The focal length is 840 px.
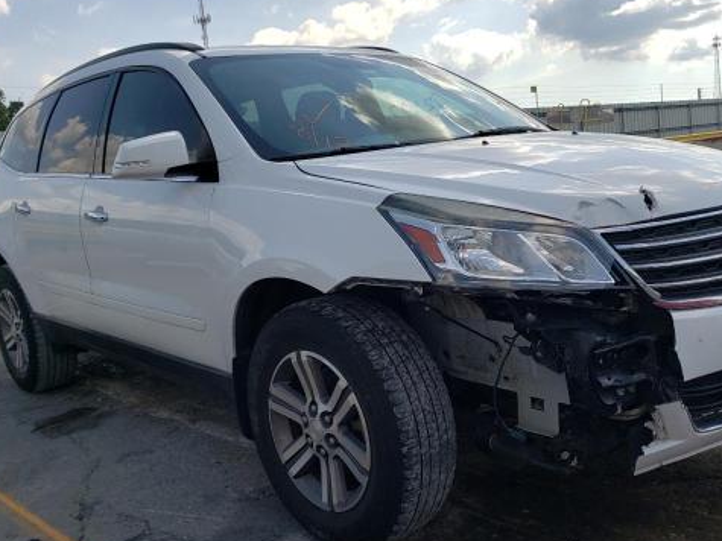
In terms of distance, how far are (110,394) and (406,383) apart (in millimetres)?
3273

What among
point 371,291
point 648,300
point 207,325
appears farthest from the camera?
point 207,325

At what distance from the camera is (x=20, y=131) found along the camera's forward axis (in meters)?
5.52

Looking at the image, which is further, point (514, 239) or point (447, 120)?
point (447, 120)

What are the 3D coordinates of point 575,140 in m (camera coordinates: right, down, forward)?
(0.90, -0.54, 3.49)

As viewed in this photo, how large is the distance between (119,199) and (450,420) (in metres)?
2.02

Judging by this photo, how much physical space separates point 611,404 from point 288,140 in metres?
1.67

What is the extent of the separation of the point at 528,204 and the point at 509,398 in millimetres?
643

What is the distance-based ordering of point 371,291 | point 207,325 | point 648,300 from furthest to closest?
1. point 207,325
2. point 371,291
3. point 648,300

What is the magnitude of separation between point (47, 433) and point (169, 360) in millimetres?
1344

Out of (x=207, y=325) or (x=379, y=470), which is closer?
(x=379, y=470)

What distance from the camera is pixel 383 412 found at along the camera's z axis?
2629 mm

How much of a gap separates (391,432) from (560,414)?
1.73ft

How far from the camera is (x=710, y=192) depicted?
272 cm

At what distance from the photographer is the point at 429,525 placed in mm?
3121

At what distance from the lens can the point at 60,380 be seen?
18.0 feet

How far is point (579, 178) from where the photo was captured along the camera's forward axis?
106 inches

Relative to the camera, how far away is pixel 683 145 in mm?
3429

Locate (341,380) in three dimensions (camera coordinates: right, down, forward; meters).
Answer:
(-0.07, 0.37, 2.80)

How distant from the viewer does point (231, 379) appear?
338cm

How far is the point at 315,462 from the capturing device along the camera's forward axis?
3.08m

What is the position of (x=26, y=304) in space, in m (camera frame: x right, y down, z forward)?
(-2.07, 0.21, 5.29)

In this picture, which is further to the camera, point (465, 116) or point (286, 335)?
point (465, 116)
